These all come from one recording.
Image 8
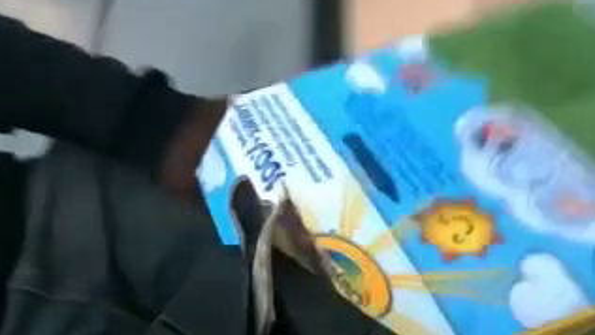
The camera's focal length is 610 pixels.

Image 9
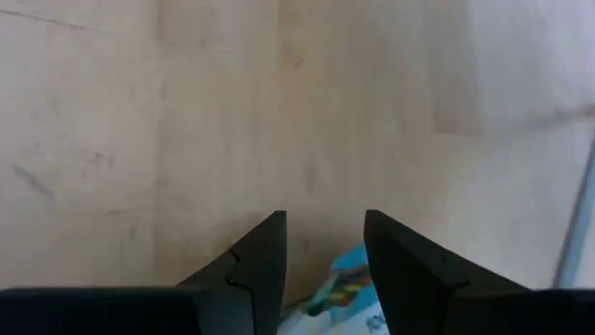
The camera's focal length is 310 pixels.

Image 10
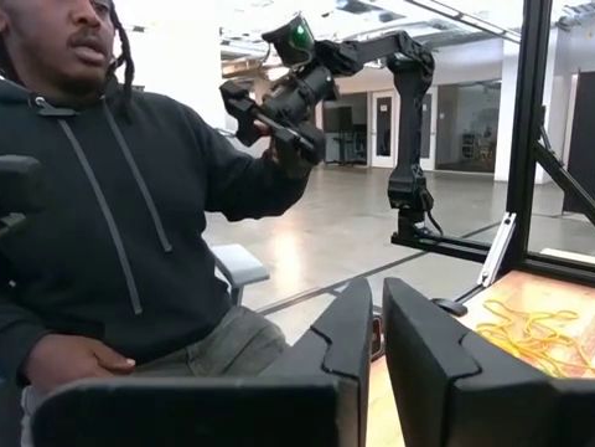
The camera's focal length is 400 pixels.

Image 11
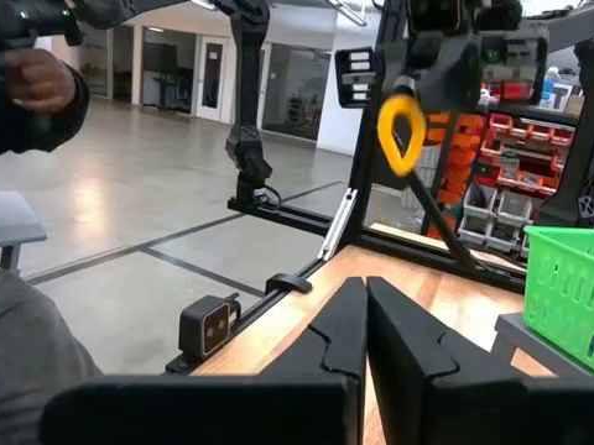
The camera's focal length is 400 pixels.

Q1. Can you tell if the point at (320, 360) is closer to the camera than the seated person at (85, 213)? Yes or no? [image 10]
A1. yes

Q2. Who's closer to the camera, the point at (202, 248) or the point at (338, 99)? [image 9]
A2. Looks like the point at (202, 248).

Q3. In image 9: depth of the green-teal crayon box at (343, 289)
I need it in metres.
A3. The green-teal crayon box at (343, 289) sits about 0.111 meters away.

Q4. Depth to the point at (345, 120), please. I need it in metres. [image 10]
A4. Approximately 5.024 meters.

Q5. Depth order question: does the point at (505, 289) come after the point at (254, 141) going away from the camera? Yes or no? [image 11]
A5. no

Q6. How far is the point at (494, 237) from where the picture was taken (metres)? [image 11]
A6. Close to 2.120 meters.

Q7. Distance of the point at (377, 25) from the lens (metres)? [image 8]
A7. Approximately 0.230 meters.

